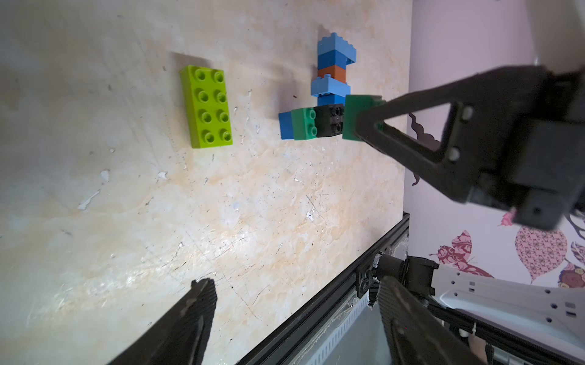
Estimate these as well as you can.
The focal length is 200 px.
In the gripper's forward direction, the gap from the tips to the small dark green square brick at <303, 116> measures 15.5 centimeters.
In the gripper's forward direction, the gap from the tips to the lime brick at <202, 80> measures 12.0 centimeters.
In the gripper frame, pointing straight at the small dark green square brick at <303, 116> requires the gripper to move up.
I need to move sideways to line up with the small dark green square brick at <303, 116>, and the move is 0.9 centimeters to the right.
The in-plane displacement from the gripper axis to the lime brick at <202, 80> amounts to 7.6 centimeters to the left and 7.8 centimeters up.
